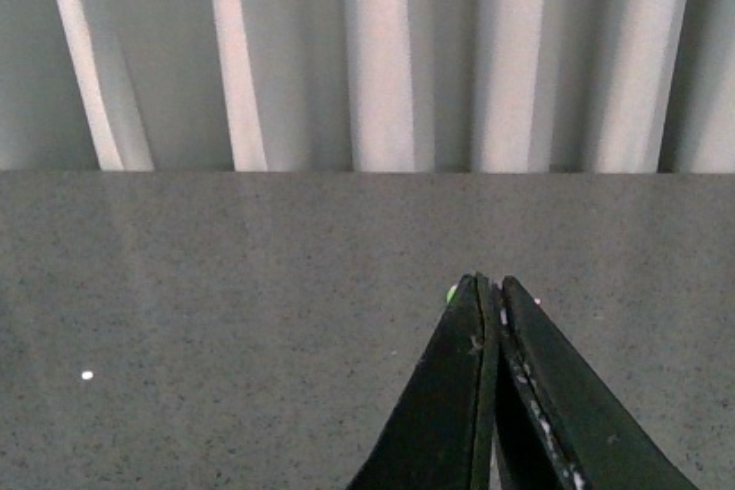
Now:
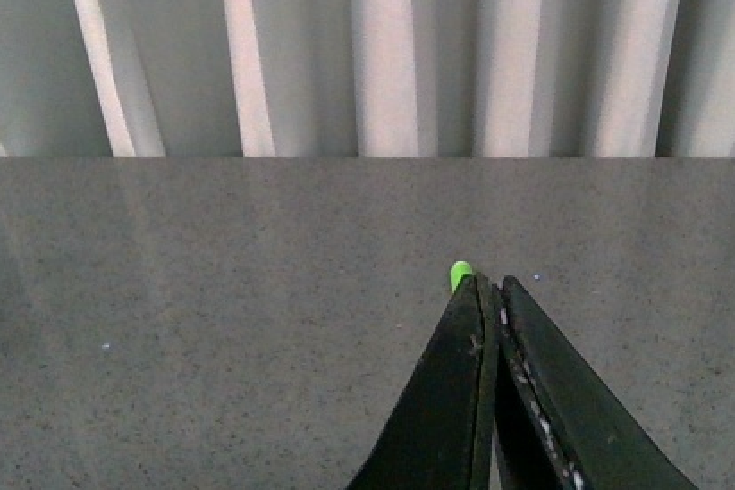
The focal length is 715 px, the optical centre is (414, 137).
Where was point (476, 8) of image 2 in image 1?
[474, 19]
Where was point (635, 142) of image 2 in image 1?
[637, 160]
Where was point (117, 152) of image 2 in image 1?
[104, 166]
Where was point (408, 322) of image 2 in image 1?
[403, 350]
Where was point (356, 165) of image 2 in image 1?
[351, 180]
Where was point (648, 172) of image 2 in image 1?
[651, 189]
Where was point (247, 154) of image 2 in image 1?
[238, 168]
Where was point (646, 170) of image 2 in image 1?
[649, 187]
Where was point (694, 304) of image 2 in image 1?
[700, 331]
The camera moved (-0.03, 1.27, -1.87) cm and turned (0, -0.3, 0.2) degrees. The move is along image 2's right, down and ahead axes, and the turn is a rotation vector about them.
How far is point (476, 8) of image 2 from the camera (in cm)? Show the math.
In image 1: (474, 19)
Lens distortion: small
Corrected for the turn = (474, 19) rotated by (0, 0.3, -0.2) degrees = (477, 19)
Disparity in y = 19 - 8 = 11 px
Pixels from centre = 19 - 137 = -118 px
Depth = (focal length * move down - pixels from centre * move ahead) / disparity = (715 * 1.27 - (-118) * (-1.87)) / 11 = (908.05 - 220.66) / 11 = 687.39 / 11 = 62.5 cm
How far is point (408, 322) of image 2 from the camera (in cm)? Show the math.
In image 1: (403, 350)
Lens distortion: small
Corrected for the turn = (403, 350) rotated by (0, 0.3, -0.2) degrees = (407, 350)
Disparity in y = 350 - 322 = 28 px
Pixels from centre = 350 - 137 = 213 px
Depth = (focal length * move down - pixels from centre * move ahead) / disparity = (715 * 1.27 - 213 * (-1.87)) / 28 = (908.05 - (-398.31)) / 28 = 1306.36 / 28 = 46.7 cm
